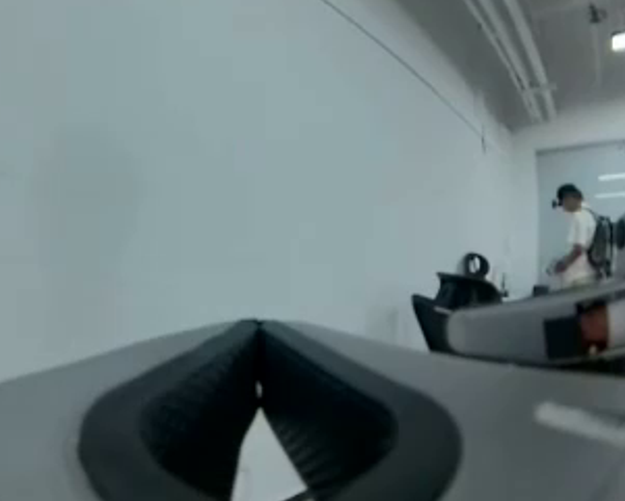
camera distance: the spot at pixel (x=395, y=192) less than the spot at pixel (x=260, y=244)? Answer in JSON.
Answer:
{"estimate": false}
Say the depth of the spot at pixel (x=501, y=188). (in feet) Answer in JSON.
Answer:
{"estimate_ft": 10.0}
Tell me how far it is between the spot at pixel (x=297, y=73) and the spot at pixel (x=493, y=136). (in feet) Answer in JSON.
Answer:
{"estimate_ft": 8.5}
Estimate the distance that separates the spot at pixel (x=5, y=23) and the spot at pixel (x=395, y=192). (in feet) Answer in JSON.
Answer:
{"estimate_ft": 5.4}
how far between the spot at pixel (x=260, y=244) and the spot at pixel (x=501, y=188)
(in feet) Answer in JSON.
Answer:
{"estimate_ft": 9.7}
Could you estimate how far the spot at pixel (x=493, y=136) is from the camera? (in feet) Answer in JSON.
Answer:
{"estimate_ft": 9.3}
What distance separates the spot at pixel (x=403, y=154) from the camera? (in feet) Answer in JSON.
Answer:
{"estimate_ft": 5.3}
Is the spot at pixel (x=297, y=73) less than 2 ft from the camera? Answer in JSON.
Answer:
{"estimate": false}
